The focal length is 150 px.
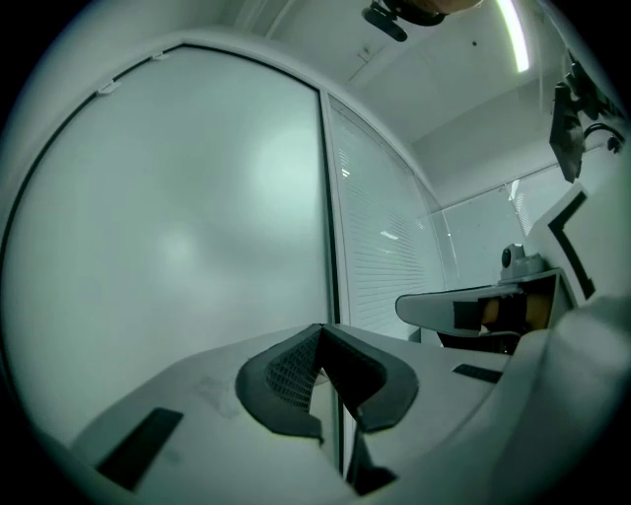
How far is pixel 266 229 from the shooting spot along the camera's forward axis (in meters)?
0.316

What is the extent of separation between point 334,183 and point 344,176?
10.9 cm

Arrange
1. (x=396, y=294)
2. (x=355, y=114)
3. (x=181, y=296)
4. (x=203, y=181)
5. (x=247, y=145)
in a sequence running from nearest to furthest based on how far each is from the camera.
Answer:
(x=181, y=296) → (x=203, y=181) → (x=247, y=145) → (x=396, y=294) → (x=355, y=114)

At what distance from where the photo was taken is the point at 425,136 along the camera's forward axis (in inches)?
84.41

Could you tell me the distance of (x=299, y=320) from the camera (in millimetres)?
308

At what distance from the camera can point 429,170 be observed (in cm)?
221.0

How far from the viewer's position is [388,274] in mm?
549

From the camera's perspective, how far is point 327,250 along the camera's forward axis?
1.316ft

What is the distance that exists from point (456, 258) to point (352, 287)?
102.00 inches

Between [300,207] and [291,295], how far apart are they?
22.3 cm

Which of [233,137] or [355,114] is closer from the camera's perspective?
[233,137]

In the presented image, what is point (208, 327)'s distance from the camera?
20.7 cm

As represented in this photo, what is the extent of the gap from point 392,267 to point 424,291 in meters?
0.416

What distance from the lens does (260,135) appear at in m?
0.357

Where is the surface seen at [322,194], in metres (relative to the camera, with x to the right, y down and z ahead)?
(0.015, -0.176, 0.444)

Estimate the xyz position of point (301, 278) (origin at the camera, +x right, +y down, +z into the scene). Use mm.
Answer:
(-38, 62, 336)

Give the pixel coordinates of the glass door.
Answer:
(177, 228)

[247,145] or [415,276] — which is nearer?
[247,145]
